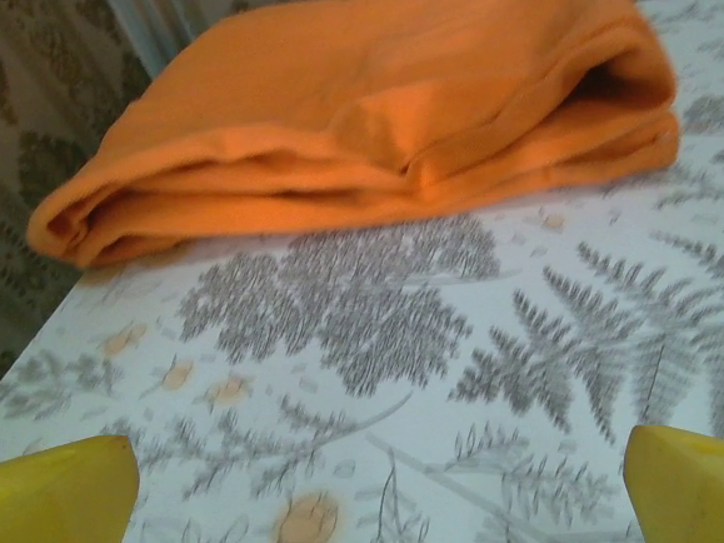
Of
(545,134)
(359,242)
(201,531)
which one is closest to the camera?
(201,531)

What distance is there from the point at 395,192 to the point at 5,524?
0.645 ft

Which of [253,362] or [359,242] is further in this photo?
[359,242]

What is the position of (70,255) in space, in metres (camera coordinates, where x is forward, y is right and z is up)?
(0.266, -0.159, 0.009)

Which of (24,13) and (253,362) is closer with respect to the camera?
(253,362)

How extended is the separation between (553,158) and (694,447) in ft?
0.515

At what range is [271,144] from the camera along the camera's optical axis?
22.2 cm

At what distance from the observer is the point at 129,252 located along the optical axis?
27.5 cm

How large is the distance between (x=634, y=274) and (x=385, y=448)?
11.7cm

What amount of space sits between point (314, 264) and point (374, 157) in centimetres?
5.9

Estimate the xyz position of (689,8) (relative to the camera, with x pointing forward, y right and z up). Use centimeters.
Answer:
(33.4, 22.7, 18.3)

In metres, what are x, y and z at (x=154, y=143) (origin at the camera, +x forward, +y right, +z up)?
(0.237, -0.101, 0.062)

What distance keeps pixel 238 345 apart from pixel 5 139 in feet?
0.800

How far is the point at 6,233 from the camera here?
0.320m

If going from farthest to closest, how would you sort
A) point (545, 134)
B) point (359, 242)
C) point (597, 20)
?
point (359, 242)
point (545, 134)
point (597, 20)

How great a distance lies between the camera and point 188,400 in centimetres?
20.0

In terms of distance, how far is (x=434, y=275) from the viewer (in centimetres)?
21.5

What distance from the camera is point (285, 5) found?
406 mm

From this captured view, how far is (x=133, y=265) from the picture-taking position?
0.926ft

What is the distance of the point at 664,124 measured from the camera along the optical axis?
0.658ft

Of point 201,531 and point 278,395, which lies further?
point 278,395

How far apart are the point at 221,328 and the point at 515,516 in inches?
5.77

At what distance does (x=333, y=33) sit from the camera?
0.372 metres
